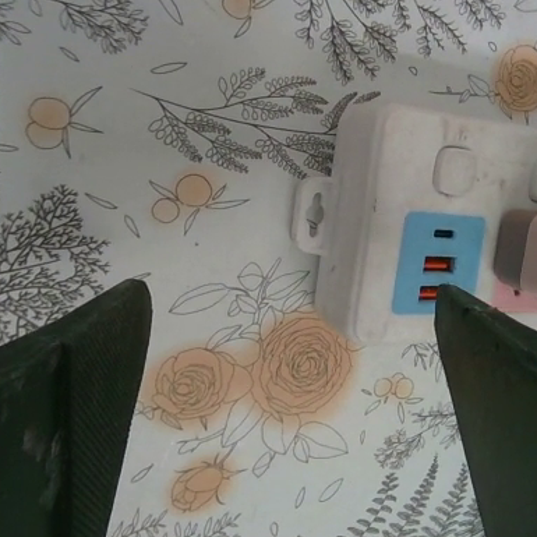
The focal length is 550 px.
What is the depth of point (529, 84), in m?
0.22
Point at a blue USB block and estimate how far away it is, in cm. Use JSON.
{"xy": [441, 244], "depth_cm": 18.0}
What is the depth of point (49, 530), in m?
0.09
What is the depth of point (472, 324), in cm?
11.6
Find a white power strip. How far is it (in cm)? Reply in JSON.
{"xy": [405, 159], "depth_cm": 16.9}
